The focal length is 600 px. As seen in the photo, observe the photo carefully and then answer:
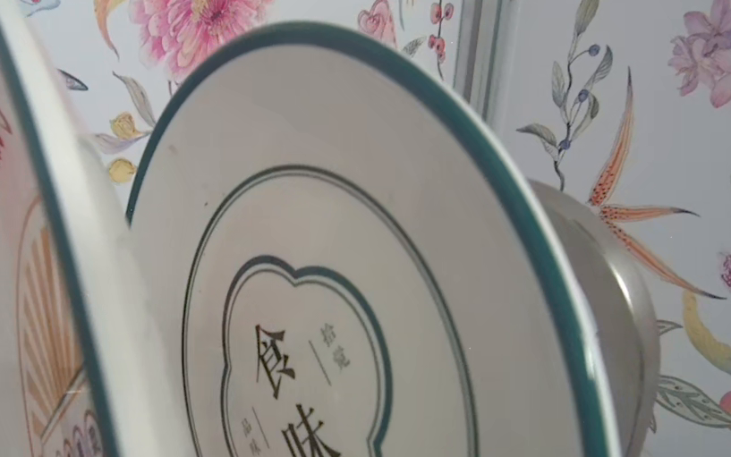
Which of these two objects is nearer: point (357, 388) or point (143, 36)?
point (357, 388)

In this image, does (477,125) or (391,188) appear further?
(391,188)

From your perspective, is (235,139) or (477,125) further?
(235,139)

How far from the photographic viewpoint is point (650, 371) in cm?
20.9

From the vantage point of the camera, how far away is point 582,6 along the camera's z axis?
648 millimetres

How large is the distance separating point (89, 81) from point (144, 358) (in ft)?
1.381

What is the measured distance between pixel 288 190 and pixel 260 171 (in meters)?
0.013

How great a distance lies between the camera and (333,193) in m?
0.161

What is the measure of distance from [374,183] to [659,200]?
54.5cm

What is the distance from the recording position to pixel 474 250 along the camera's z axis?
125 millimetres

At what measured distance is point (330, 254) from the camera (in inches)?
6.56

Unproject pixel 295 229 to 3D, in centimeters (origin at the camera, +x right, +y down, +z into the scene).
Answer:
(-2.1, 0.0, 17.5)

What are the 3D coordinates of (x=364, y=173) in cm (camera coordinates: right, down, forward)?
(-0.2, -1.2, 15.0)

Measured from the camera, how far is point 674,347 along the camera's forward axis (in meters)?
0.642

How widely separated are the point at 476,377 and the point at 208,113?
4.31 inches

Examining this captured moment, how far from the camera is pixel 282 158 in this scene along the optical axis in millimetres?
173

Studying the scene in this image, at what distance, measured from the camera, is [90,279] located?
56mm

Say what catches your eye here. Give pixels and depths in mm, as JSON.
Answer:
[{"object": "glossy round red-lettered plate", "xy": [16, 308], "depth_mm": 151}]
